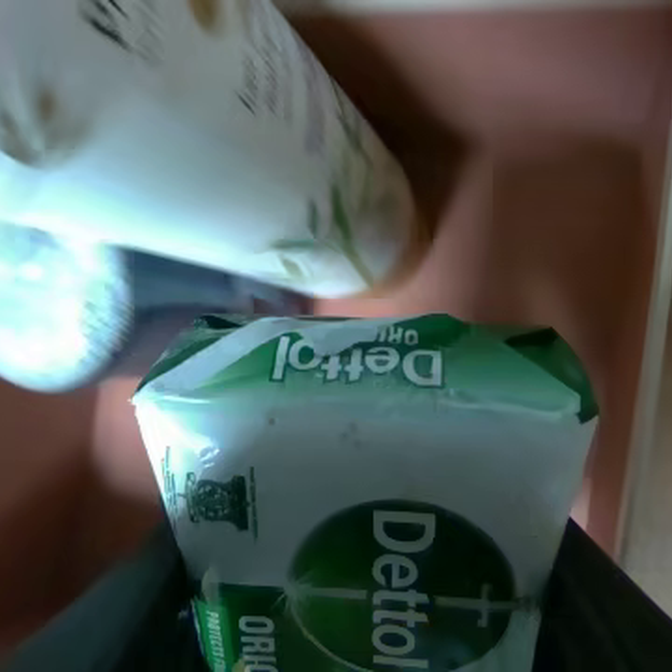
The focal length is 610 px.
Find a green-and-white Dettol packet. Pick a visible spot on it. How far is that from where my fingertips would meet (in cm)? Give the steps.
Where the fingertips would meet: at (366, 556), depth ≈ 9.5 cm
Green-and-white Dettol packet: at (368, 504), depth ≈ 7.0 cm
Forward = object depth − fingertip depth = 7.0 − 9.5 = -2.5 cm
Right of the fingertips ≈ 0.0 cm
Down from the fingertips ≈ -1.5 cm
Straight-line distance = √(forward² + right² + down²) = √((-2.5)² + 0.0² + (-1.5)²) = 2.9 cm
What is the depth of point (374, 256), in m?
0.16
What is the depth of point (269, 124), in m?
0.10
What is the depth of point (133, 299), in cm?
11.7
